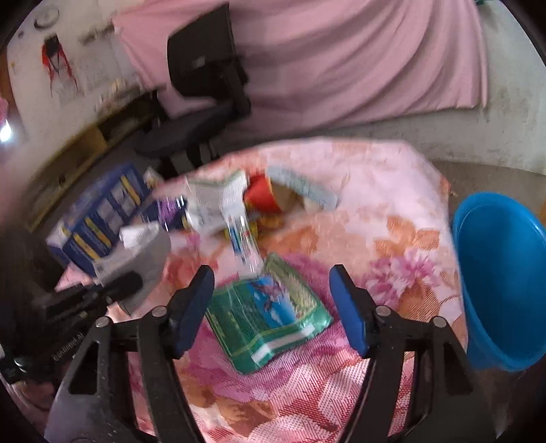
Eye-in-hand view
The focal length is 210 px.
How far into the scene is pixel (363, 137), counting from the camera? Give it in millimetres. approximately 974 millimetres
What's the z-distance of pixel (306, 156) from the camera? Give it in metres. approximately 0.29 metres
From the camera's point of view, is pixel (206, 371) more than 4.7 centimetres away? yes
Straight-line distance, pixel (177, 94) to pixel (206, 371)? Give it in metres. approximately 1.18 metres
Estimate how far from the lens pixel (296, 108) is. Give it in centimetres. approximately 90 centimetres
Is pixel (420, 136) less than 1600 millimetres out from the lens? yes
